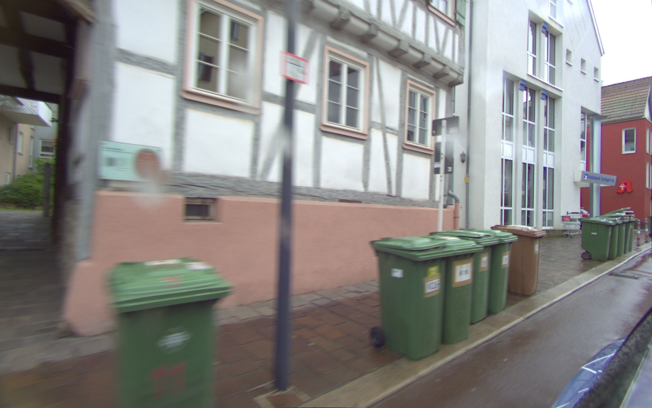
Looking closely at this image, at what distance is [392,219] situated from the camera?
647cm

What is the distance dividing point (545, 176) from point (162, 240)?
15.7 metres

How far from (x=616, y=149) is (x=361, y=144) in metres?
32.1

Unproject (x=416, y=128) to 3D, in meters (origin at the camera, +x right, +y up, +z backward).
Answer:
(2.03, 1.47, -7.18)

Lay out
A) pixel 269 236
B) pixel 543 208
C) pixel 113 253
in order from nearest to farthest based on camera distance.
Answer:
pixel 113 253 < pixel 269 236 < pixel 543 208

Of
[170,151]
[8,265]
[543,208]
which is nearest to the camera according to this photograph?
[170,151]

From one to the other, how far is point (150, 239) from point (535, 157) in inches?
608

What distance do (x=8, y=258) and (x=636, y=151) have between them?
3704 cm

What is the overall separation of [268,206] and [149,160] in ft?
5.29

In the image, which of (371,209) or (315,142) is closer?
(315,142)

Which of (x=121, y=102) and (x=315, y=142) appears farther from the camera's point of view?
(x=315, y=142)

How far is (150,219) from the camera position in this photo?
3852mm

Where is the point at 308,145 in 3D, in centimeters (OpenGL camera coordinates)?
(-21, 85, -541)

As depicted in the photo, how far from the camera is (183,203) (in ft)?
14.1

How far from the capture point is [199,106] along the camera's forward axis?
4.33 metres

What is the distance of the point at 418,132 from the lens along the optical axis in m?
7.22

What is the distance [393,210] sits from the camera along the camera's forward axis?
647 centimetres

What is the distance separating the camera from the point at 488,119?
12.0 metres

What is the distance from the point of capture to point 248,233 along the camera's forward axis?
15.1ft

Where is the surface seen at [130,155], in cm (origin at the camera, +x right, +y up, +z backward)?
(-216, 49, -381)

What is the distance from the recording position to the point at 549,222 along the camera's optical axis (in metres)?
15.5

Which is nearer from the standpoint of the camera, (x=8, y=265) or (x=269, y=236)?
(x=269, y=236)

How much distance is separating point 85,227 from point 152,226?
0.64 metres
